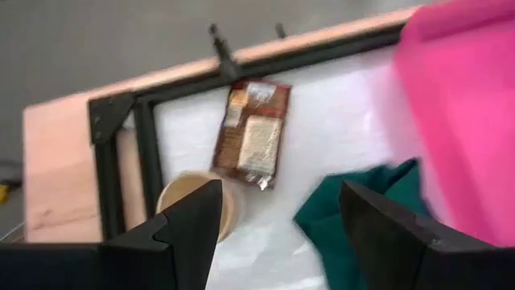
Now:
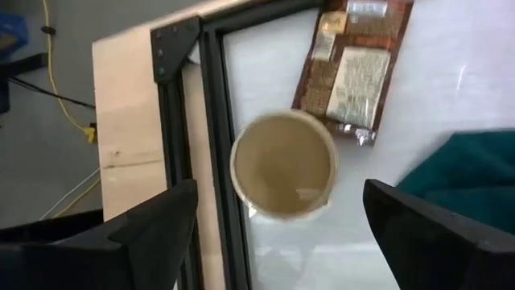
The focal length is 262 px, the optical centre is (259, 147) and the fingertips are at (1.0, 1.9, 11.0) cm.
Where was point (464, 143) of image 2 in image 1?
[333, 182]
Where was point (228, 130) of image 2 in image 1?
[160, 183]
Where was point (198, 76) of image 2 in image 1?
[132, 138]
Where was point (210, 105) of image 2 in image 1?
[143, 162]
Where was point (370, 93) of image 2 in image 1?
[268, 150]
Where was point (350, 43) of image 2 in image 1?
[252, 114]
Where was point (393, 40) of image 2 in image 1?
[281, 111]
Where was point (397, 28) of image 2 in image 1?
[282, 103]
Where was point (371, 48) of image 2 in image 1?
[267, 117]
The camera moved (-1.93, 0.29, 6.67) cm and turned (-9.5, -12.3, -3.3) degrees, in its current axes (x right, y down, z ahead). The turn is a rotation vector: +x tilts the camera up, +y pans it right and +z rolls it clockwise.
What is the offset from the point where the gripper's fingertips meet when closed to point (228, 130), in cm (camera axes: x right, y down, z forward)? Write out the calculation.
Same point in image 1: (160, 183)
Lens distortion: small
Corrected for the turn = (160, 183) rotated by (9.5, 12.3, 3.3) degrees = (220, 135)
Disparity in x = 220 - 228 = -8 px, too small to triangulate
Depth: about 26.6 cm
Right of the camera = (x - centre x) * depth / focal length = (228 - 259) * 26.6 / 262 = -3.1 cm
Down from the camera = (y - centre y) * depth / focal length = (130 - 147) * 26.6 / 262 = -1.7 cm
Offset = (right, down, depth) - fingertips = (-3.1, -1.7, 26.6) - (1.0, 1.9, 11.0) = (-4.1, -3.6, 15.6) cm
Between the fingers? no
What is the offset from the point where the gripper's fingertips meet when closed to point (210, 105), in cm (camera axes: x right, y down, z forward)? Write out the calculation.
Same point in image 1: (143, 162)
Lens distortion: small, but the point shifts too little to triangulate reliably
Depth: about 26.6 cm
Right of the camera = (x - centre x) * depth / focal length = (210 - 259) * 26.6 / 262 = -5.0 cm
Down from the camera = (y - centre y) * depth / focal length = (105 - 147) * 26.6 / 262 = -4.3 cm
Offset = (right, down, depth) - fingertips = (-5.0, -4.3, 26.6) - (1.0, 1.9, 11.0) = (-6.0, -6.2, 15.6) cm
Between the fingers? no
